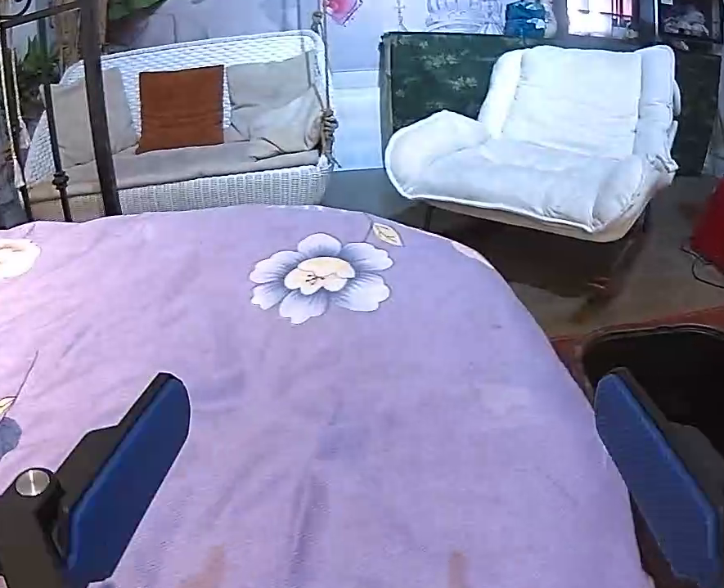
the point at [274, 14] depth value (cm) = 236
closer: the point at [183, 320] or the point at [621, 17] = point at [183, 320]
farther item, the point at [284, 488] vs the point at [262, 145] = point at [262, 145]
